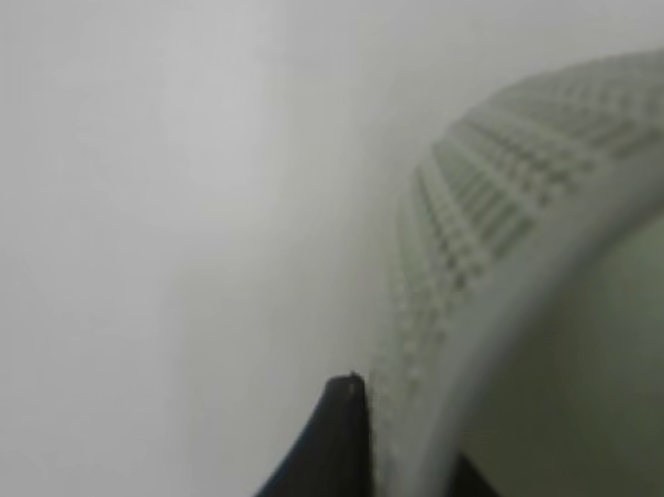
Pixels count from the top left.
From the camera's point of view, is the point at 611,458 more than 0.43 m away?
Nope

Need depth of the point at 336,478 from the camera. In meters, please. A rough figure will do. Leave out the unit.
0.09

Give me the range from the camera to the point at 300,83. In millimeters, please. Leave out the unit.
195

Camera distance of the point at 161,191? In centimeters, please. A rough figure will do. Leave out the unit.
20

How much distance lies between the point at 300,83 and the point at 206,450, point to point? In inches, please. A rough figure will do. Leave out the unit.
5

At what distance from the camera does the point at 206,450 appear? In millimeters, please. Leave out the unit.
221

